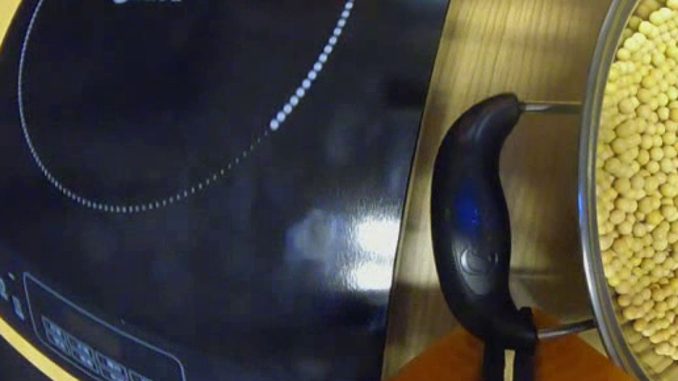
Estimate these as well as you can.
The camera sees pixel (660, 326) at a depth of 135 millimeters.
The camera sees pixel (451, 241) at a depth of 109 millimeters.
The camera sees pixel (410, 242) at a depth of 165 millimeters.
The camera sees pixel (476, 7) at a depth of 165 millimeters.
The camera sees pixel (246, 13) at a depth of 147 millimeters.
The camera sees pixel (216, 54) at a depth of 149 millimeters.
